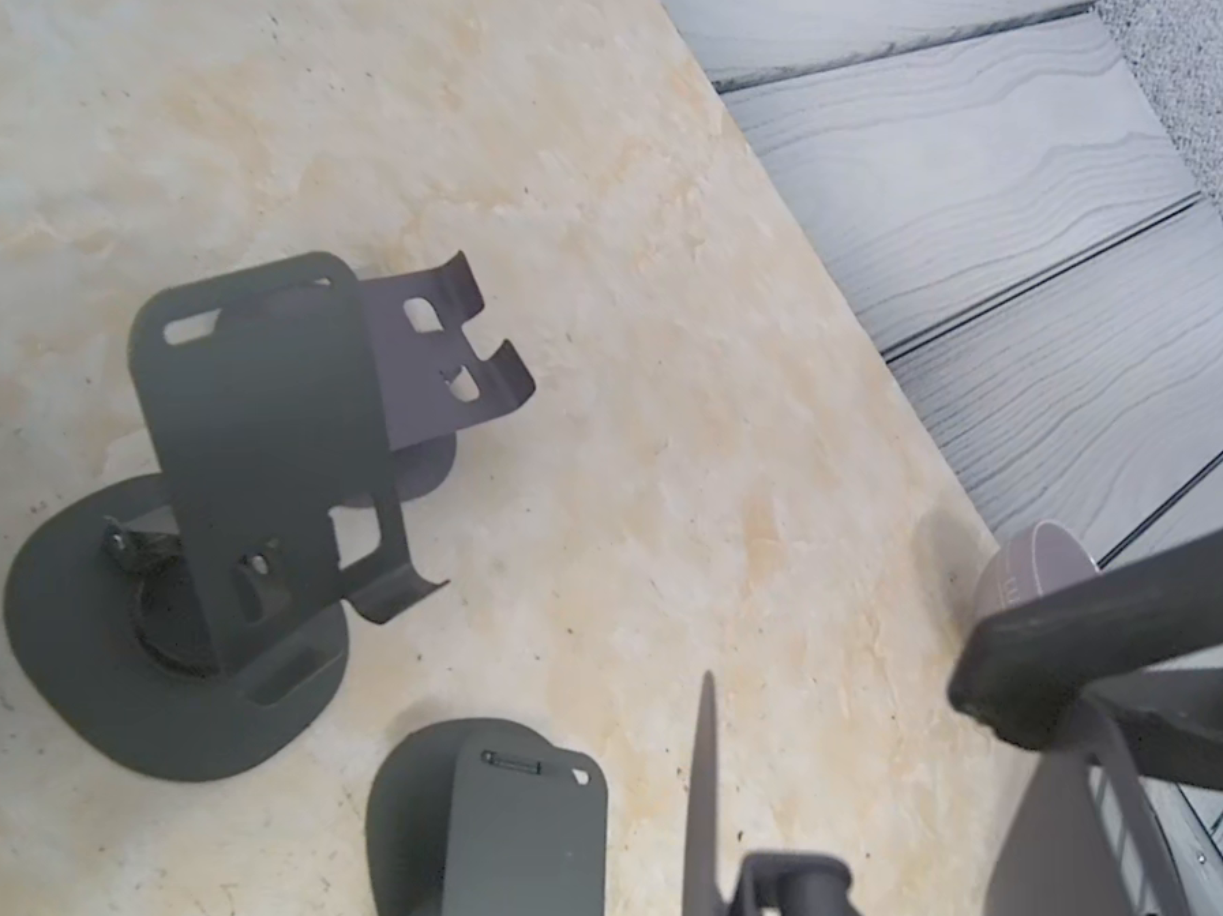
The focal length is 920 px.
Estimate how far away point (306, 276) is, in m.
0.19
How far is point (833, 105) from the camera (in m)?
0.62
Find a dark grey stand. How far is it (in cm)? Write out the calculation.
Pixel: (488, 810)
Endpoints: (374, 895), (603, 874)
Size in pixels = √((603 − 374)² + (895 − 874)²) = 230 px
True size ≈ 6.8 cm
Distance from the camera = focal length × true size / size in pixels = 920 × 6.8 / 230 = 27.2 cm
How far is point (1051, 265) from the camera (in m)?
0.61
